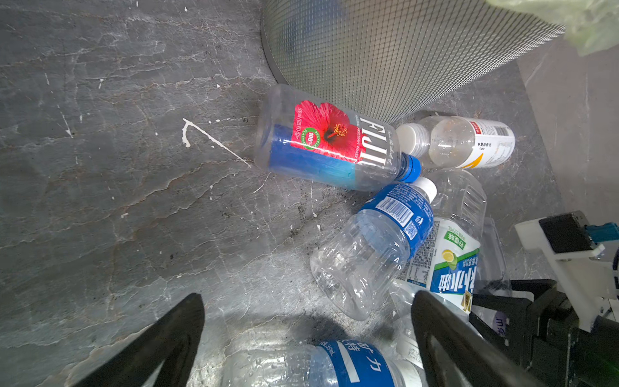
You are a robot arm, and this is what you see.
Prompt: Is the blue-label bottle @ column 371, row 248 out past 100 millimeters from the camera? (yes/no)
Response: Yes

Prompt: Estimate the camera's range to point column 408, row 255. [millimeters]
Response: 198 millimeters

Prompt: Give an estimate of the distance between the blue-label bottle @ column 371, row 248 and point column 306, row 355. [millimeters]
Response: 91 millimeters

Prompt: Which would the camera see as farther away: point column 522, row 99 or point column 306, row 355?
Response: Point column 522, row 99

